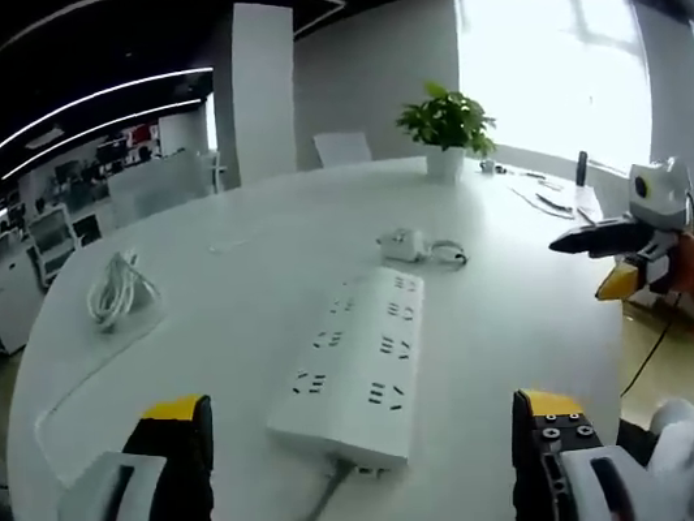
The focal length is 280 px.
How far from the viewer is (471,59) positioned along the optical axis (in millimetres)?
1754

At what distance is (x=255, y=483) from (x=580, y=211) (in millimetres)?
954

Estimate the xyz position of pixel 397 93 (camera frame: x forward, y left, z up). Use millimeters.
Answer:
(2378, -494, 1693)

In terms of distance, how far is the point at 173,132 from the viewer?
4149 millimetres

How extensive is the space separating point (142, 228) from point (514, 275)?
0.93m

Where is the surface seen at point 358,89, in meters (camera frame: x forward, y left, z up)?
(2.658, -0.114, 1.920)

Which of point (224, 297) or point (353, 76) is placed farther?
point (353, 76)

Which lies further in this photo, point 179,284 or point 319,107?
point 319,107

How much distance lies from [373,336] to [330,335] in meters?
0.04

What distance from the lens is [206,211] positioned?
0.73m

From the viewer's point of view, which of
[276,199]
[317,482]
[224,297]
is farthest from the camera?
[276,199]

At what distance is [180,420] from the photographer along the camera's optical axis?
0.07 m

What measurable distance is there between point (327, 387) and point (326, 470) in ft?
0.19

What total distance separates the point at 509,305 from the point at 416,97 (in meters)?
2.63

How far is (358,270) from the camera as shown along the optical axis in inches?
14.42

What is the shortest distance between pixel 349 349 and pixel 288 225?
39.5 centimetres

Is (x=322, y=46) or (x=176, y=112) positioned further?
(x=176, y=112)

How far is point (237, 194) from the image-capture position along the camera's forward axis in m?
0.89

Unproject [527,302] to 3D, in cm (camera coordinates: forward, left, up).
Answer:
(27.1, -21.3, -4.8)

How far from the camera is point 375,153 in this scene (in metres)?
2.87

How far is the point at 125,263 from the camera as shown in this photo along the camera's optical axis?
0.31 m

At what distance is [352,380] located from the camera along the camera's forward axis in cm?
16.9

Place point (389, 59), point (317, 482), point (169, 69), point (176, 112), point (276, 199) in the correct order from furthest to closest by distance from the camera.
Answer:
point (176, 112), point (169, 69), point (389, 59), point (276, 199), point (317, 482)
